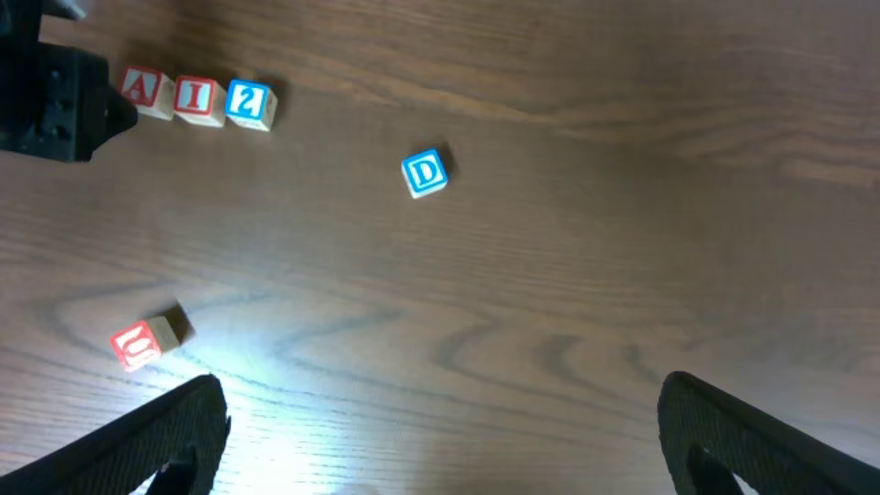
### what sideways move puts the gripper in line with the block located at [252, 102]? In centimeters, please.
Left 14.8cm.

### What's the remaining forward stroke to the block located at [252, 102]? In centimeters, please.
29.4cm.

